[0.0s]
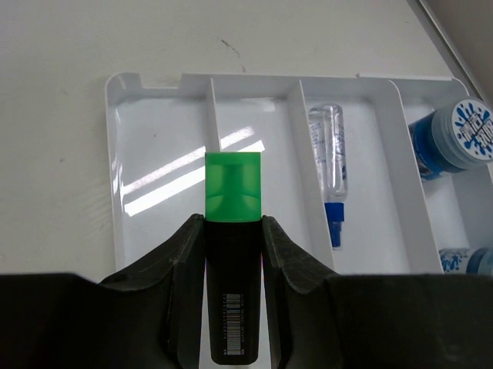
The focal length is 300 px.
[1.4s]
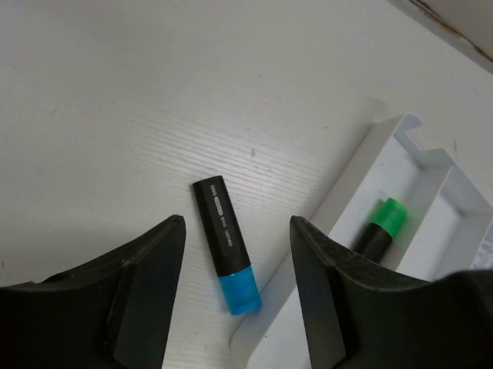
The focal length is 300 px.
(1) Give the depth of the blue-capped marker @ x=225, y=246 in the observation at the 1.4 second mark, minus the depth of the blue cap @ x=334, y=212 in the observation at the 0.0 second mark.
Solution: -0.033m
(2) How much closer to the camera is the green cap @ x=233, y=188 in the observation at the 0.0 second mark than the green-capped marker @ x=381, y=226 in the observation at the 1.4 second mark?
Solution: 0.142m
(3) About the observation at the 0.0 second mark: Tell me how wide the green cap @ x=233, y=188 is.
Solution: 0.025m
